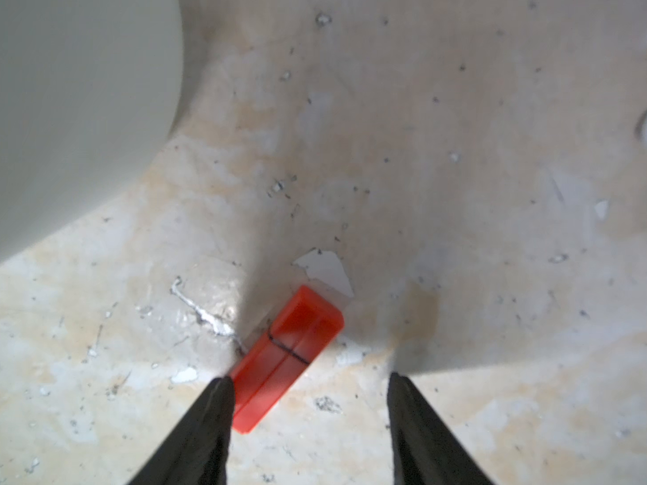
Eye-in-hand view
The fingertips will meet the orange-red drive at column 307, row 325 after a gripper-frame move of 0 inches right, 1 inch up and 0 inches forward.
